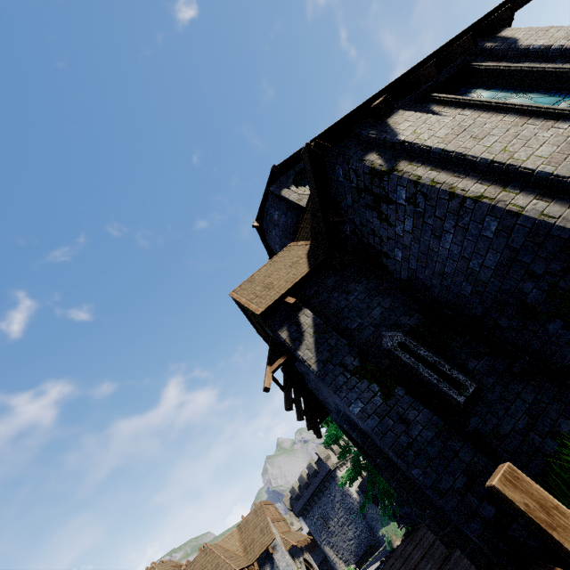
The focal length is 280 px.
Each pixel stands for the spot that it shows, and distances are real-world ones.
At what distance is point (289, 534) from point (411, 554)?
19.3 m

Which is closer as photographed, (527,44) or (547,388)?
(547,388)

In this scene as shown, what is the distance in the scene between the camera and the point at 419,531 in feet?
44.6

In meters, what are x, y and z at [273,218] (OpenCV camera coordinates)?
(-0.49, -2.93, 12.58)

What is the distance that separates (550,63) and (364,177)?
171 inches

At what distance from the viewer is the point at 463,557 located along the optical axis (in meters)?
6.14

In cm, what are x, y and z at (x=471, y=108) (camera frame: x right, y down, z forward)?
(357, -338, 545)

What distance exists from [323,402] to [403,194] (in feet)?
25.5

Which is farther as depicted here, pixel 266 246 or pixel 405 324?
pixel 266 246

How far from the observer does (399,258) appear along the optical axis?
250 inches

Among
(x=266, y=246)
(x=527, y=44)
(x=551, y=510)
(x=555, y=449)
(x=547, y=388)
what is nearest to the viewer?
(x=551, y=510)

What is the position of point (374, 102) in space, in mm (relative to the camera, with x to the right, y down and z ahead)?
(1790, -3642, 5699)

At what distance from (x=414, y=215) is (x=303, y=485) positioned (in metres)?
49.4

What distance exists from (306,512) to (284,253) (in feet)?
158

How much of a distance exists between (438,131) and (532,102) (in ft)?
7.03

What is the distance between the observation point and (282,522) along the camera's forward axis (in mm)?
27578

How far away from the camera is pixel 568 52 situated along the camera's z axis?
550cm

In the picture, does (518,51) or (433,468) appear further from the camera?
(518,51)

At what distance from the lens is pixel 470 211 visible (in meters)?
4.26

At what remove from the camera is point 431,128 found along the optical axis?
5.03 m

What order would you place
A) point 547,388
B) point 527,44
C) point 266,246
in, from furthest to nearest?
point 266,246
point 527,44
point 547,388

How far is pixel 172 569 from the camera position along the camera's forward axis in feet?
86.6

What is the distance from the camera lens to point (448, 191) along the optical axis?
4.36 m
